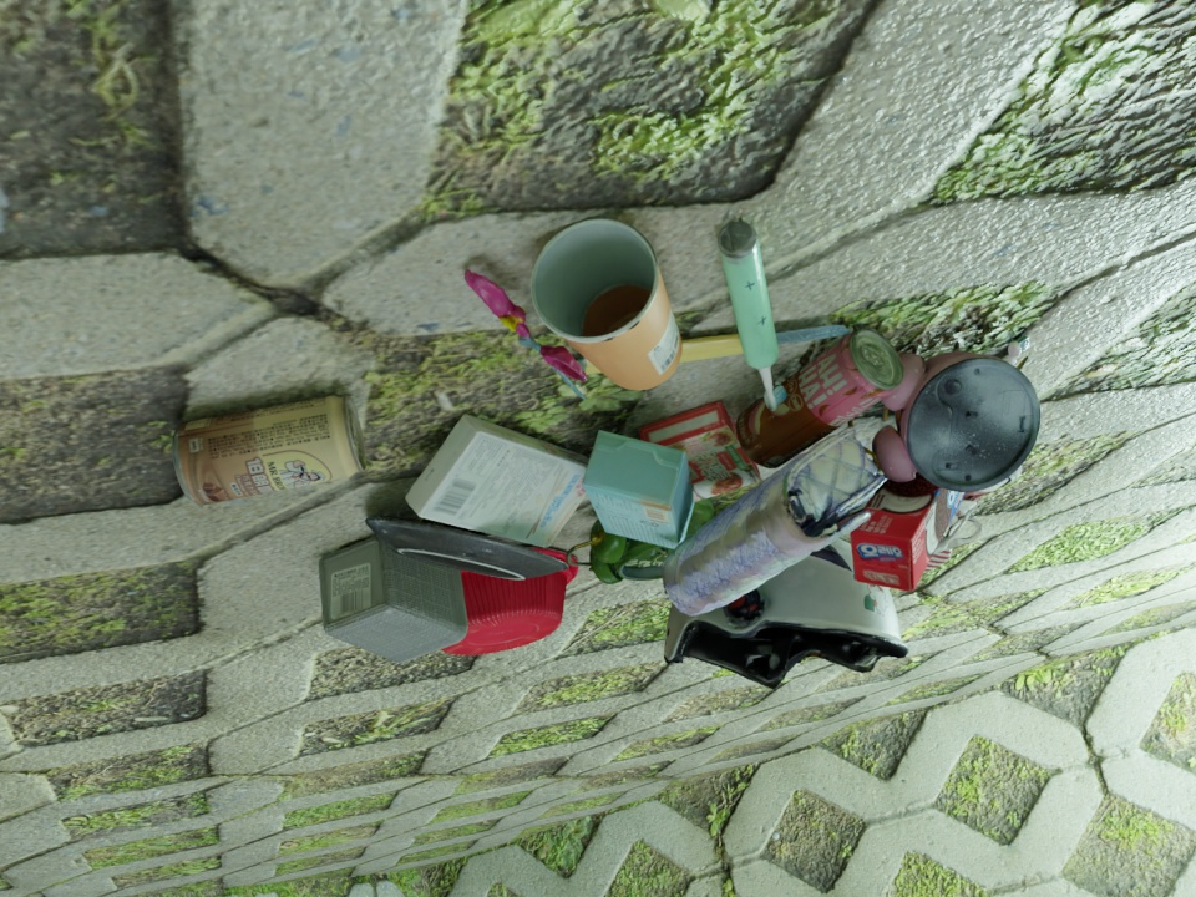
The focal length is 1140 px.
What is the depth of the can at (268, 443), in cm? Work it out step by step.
Endpoints: (175, 467), (353, 434)
True size ≈ 12.5 cm
Size in pixels = √((353 − 175)² + (467 − 434)²) = 181 px
Distance = focal length × true size / size in pixels = 1140 × 12.5 / 181 = 78.7 cm
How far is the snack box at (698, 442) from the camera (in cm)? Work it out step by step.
Endpoints: (678, 413), (723, 494)
True size ≈ 8.3 cm
Size in pixels = √((723 − 678)² + (494 − 413)²) = 93 px
Distance = focal length × true size / size in pixels = 1140 × 8.3 / 93 = 101.7 cm
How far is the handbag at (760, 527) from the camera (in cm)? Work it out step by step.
Endpoints: (662, 581), (883, 426)
True size ≈ 22.7 cm
Size in pixels = √((883 − 662)² + (581 − 426)²) = 270 px
Distance = focal length × true size / size in pixels = 1140 × 22.7 / 270 = 95.8 cm
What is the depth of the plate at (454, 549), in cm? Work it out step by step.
Endpoints: (366, 523), (566, 569)
True size ≈ 17.9 cm
Size in pixels = √((566 − 366)² + (569 − 523)²) = 205 px
Distance = focal length × true size / size in pixels = 1140 × 17.9 / 205 = 99.5 cm
